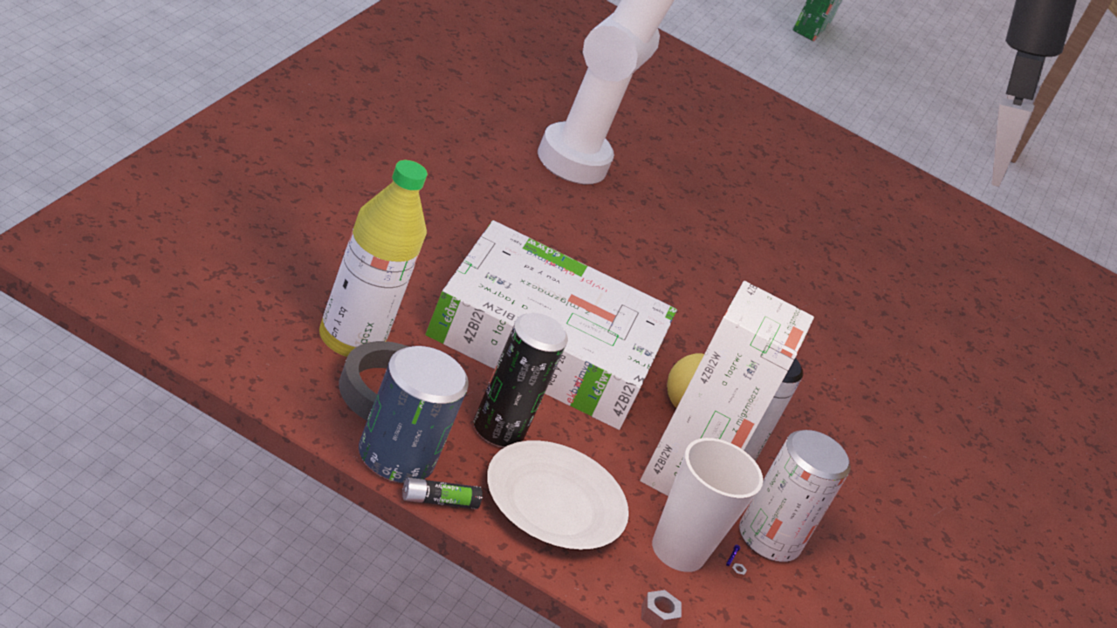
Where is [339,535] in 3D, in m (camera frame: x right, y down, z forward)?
(-0.304, 0.309, 2.439)

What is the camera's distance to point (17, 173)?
282.0cm

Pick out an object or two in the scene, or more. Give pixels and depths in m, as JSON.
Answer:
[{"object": "can", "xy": [413, 413], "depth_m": 1.555}, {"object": "bottle", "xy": [377, 263], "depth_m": 1.658}]

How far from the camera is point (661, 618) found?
156.6cm

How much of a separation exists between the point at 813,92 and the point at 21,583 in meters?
2.42

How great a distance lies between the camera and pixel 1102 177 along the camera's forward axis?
13.951 ft

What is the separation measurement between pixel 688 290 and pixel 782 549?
427 millimetres

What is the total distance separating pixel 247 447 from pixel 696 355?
0.92m

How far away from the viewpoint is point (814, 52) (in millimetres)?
4242

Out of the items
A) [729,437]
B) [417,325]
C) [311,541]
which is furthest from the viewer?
[311,541]

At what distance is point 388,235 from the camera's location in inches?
64.63

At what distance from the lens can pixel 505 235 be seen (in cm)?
187.7

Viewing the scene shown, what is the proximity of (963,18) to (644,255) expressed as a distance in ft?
9.72

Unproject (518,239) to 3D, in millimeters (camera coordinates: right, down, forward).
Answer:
(-43, -80, 1880)

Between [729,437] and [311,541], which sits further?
[311,541]

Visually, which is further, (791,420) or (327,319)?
(791,420)

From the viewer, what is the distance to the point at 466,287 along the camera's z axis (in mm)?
1779

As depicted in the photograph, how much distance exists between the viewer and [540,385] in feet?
5.42
